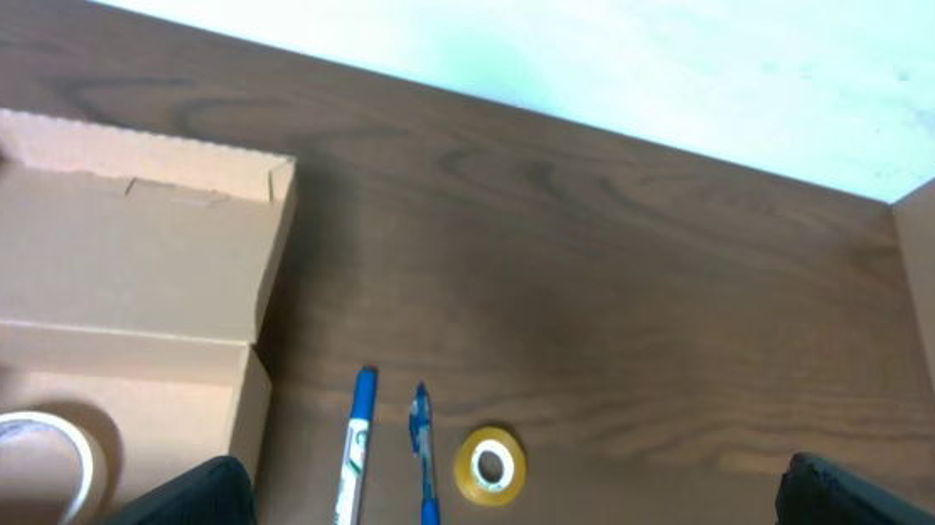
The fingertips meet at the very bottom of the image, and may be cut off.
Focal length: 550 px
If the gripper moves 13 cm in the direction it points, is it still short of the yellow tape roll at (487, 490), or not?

Yes

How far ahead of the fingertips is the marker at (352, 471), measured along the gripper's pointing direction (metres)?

0.237 m

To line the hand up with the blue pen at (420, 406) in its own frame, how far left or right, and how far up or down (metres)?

Left: 0.074 m, down: 0.187 m

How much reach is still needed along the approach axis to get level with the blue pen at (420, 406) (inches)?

11.4 in

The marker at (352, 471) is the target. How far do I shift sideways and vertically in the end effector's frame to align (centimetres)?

Left: 11.7 cm, down: 20.7 cm

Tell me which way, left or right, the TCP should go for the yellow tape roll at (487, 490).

Left

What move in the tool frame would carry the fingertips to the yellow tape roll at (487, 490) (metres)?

Left: 0.019 m, down: 0.231 m, forward: 0.244 m

